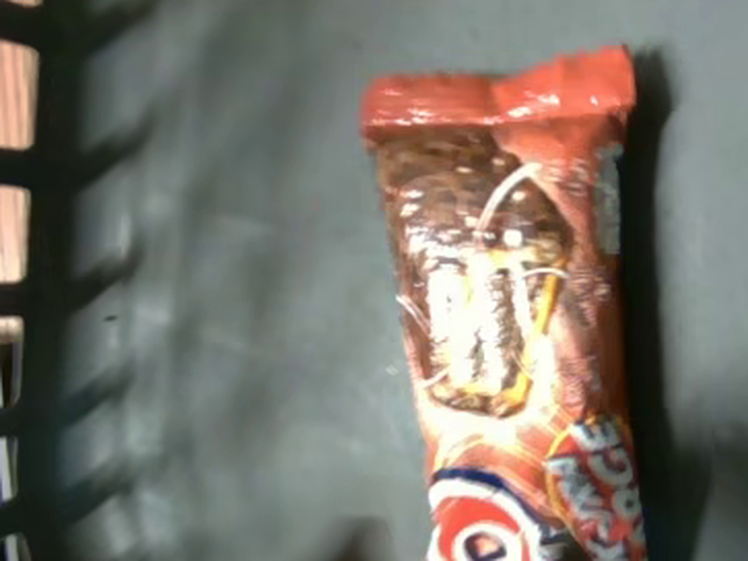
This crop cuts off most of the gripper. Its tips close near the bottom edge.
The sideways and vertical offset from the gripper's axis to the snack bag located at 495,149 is 0.8 cm to the right and 4.7 cm up.
